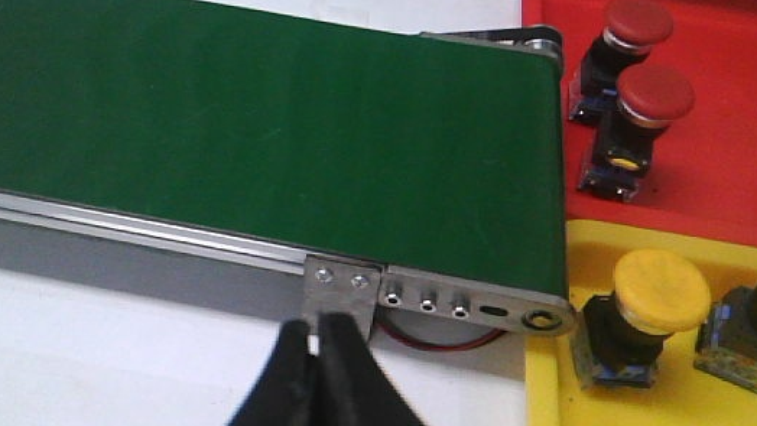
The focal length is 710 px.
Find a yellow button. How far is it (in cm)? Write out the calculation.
Pixel: (663, 290)
Endpoints: (616, 292), (710, 292)
Apparent span = 710 - 616 = 94 px
Physical span ≈ 3.7 cm
Distance from the camera = focal length × physical span / apparent span = 710 × 3.7 / 94 = 27.9 cm
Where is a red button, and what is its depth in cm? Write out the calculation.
Pixel: (640, 22)
Endpoints: (606, 22), (672, 22)
Apparent span = 672 - 606 = 66 px
Physical span ≈ 3.5 cm
Distance from the camera = focal length × physical span / apparent span = 710 × 3.5 / 66 = 37.7 cm
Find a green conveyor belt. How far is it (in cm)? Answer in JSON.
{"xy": [319, 137], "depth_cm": 34.3}
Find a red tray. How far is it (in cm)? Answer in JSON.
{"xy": [711, 182], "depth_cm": 42.3}
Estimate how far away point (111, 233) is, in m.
0.317
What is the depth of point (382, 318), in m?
0.357
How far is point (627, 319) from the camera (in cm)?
29.2
